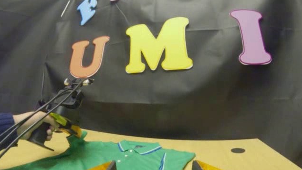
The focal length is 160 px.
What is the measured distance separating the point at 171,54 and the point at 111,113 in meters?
0.467

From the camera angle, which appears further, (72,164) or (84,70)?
(84,70)

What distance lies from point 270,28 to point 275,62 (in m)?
0.189

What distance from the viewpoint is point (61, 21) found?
1.068 metres

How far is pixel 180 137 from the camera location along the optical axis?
669 millimetres

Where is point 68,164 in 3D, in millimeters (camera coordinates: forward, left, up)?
(359, 258, -267)

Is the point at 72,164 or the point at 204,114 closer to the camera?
the point at 72,164

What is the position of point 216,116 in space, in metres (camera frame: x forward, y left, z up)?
(0.617, -0.287, -0.156)

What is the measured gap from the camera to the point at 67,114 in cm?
36.2

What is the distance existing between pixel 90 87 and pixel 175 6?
0.715 metres

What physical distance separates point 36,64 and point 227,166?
1284 millimetres

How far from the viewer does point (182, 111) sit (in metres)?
0.663

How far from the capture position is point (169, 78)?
2.276 ft

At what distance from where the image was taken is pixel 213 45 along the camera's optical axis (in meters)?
0.628

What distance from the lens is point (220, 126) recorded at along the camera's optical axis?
60.9cm

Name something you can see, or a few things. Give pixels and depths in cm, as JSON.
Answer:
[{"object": "sleeve", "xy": [78, 141], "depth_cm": 48.2}]

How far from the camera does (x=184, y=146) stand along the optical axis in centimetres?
55.9

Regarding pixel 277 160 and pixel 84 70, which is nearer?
pixel 277 160
